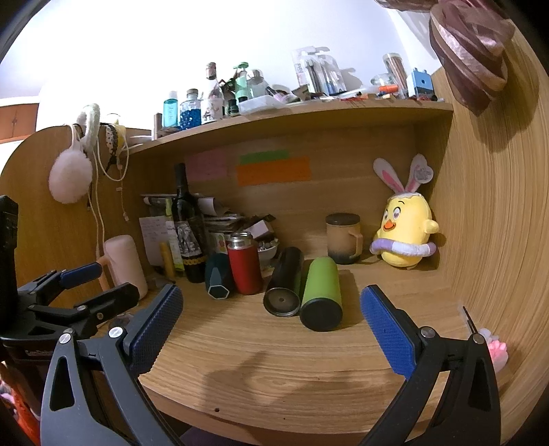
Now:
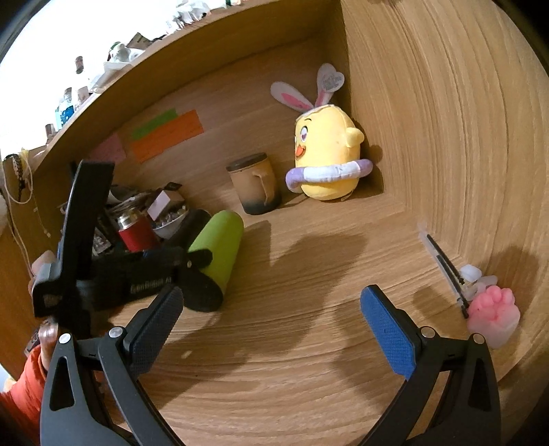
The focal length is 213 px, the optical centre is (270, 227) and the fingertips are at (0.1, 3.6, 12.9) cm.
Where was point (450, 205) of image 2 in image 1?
[481, 293]
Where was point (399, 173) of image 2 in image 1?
[454, 261]
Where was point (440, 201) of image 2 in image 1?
[476, 287]
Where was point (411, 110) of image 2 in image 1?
[476, 225]
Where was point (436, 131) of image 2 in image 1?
[487, 245]
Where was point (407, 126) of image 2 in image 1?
[470, 234]
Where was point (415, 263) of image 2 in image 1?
[453, 323]
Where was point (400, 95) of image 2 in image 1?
[472, 212]
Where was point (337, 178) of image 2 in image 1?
[414, 255]
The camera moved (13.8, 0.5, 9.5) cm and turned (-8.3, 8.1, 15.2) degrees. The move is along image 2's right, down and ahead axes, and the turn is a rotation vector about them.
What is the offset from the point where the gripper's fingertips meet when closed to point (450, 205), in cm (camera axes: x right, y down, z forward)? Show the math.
Match in image 1: (481, 293)
Lens distortion: too large to triangulate
Depth: about 16.4 cm
Right of the camera: about 19.1 cm
Down from the camera: about -2.4 cm
Offset = (right, down, depth) - fingertips = (19.1, -2.4, 16.4) - (0.1, 3.6, 12.9) = (19.0, -6.0, 3.5) cm
Would closing now pinch that exact spot? no
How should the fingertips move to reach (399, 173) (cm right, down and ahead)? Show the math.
Match in image 1: (454, 261)
Lens distortion: too large to triangulate
Depth: about 26.2 cm
Right of the camera: about 19.0 cm
Down from the camera: about -8.0 cm
Offset = (right, down, depth) - fingertips = (19.0, -8.0, 26.2) - (0.1, 3.6, 12.9) = (18.9, -11.6, 13.3) cm
Would closing now pinch that exact spot? no
